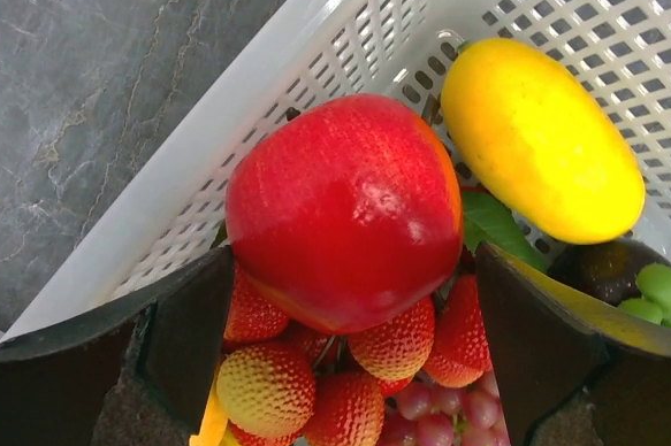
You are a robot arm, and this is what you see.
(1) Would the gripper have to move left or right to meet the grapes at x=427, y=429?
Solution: Right
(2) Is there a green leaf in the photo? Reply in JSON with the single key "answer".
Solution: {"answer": "yes"}
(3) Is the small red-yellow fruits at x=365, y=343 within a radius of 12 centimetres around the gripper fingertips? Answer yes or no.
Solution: Yes
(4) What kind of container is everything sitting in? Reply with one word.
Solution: Basket
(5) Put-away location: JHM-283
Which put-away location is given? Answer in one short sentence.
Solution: The put-away location is JHM-283.
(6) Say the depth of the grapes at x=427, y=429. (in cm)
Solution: 21.7 centimetres
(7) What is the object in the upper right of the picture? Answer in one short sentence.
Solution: It is a smooth, yellow, oval fruit.
